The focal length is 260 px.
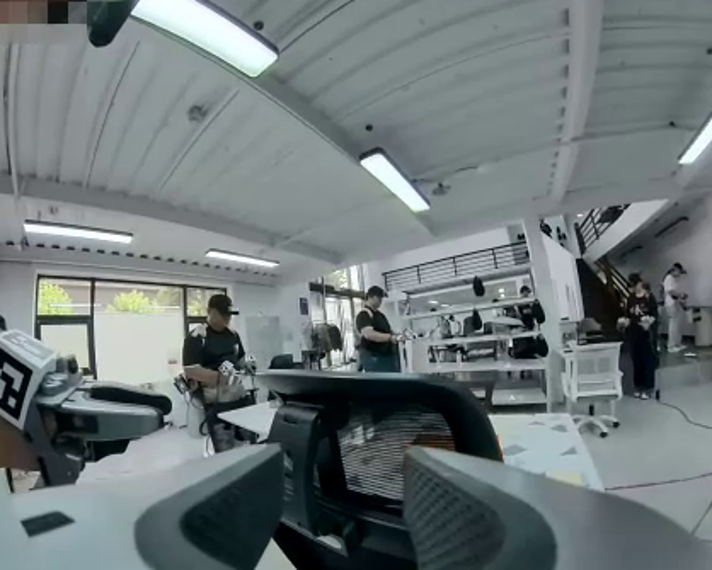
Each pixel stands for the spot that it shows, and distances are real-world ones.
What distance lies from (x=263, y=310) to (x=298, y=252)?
1760mm

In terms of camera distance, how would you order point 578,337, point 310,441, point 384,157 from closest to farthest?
point 310,441 < point 384,157 < point 578,337

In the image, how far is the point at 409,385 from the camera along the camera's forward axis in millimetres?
208

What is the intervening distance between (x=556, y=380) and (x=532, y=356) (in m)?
0.694

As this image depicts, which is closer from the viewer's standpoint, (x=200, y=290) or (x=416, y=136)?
(x=416, y=136)

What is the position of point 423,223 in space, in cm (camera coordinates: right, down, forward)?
(96.6, -89.6, 367.7)

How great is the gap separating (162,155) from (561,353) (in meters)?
4.512

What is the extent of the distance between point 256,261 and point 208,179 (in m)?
1.722

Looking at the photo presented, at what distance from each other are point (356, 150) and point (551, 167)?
90.52 inches

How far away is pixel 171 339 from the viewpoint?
4.079 meters

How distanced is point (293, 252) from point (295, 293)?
6.023 feet

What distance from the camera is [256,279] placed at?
525.9 centimetres

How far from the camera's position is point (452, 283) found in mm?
3717

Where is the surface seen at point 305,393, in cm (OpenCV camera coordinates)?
(-5.3, 11.5, 25.2)

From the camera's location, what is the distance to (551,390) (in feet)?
8.694

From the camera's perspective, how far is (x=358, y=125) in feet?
6.590

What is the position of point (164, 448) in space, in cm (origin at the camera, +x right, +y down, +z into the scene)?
(-272.4, 221.7, 262.2)

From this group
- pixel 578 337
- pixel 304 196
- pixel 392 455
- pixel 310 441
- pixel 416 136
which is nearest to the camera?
pixel 310 441

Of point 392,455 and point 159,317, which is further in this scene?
point 159,317

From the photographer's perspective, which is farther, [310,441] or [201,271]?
[201,271]

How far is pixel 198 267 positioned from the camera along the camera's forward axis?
14.657ft

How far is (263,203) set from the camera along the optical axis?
2985 millimetres

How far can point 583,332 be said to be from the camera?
151.00 inches
